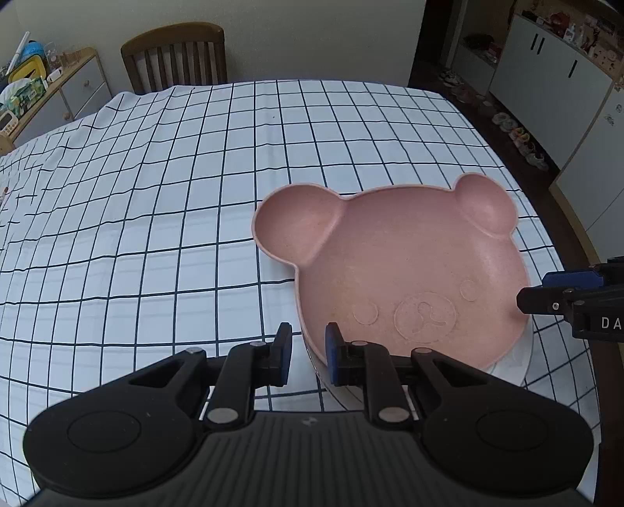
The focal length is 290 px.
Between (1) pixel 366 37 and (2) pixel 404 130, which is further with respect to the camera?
(1) pixel 366 37

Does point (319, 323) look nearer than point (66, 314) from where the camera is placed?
Yes

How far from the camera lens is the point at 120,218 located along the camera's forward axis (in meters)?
0.282

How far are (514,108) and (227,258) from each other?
7.949ft

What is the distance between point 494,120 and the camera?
1.800 meters

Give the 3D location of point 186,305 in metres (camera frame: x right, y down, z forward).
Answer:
(-0.106, 0.040, 0.236)

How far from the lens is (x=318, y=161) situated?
0.332 metres

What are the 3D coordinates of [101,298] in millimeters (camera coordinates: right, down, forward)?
(-203, 38, 232)

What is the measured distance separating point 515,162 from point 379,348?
216.5cm

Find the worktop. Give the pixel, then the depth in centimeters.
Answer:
[176, 203], 29.4 centimeters

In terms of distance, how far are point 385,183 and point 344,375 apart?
0.265m

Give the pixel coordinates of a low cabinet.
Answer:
(59, 94)

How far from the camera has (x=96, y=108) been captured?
772mm

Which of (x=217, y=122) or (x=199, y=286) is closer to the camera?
(x=199, y=286)

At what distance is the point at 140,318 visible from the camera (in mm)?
226

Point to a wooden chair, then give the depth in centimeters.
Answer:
(176,59), 82.3 centimeters

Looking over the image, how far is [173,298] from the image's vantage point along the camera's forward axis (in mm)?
238

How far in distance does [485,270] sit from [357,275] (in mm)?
118

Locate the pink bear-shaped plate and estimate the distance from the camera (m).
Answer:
[410, 273], 0.228 m

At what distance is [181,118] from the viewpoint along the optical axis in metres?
0.384

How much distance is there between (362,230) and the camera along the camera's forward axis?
23.3cm
